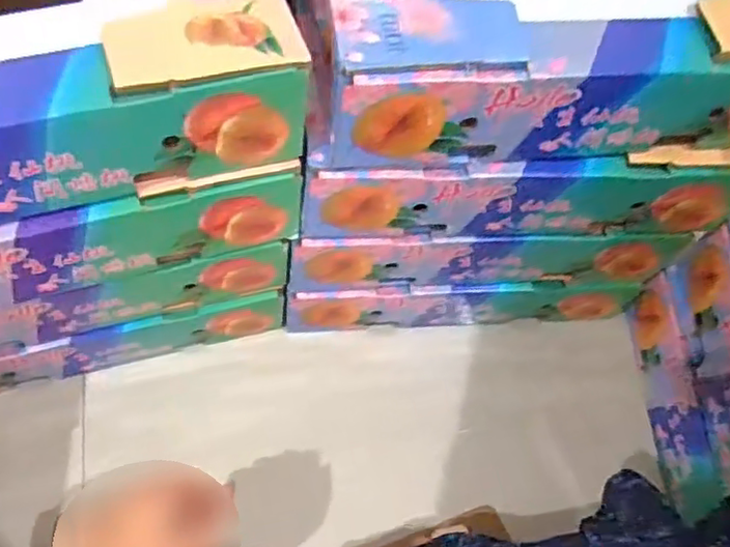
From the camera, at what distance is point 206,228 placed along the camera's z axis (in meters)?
0.540

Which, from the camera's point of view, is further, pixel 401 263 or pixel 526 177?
pixel 401 263

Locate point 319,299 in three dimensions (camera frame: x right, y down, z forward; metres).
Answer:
(-0.052, 0.032, 0.690)

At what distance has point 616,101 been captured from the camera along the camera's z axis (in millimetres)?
509

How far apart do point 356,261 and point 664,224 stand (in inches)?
11.32

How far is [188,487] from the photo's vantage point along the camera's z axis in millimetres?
463

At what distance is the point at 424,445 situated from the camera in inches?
27.25

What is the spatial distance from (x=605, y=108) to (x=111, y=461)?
57.0cm

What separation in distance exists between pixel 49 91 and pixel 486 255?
420 mm

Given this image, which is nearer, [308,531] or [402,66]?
[402,66]

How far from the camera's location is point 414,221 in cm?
59.3

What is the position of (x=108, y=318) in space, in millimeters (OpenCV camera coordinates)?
(-254, 46, 608)

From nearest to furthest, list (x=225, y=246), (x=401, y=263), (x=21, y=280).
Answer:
(x=21, y=280)
(x=225, y=246)
(x=401, y=263)

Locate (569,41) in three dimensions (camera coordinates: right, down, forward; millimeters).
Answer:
(140, -158, 485)

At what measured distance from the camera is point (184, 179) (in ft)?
1.605

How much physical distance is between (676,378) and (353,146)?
1.476 ft

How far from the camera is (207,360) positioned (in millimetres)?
740

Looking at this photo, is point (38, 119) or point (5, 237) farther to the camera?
point (5, 237)

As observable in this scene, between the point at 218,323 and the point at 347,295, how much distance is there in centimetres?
14.7

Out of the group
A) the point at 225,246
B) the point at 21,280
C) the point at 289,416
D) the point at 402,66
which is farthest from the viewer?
the point at 289,416

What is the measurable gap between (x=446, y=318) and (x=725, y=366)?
283 mm

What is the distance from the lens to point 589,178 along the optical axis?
22.31 inches

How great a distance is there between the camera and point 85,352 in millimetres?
647
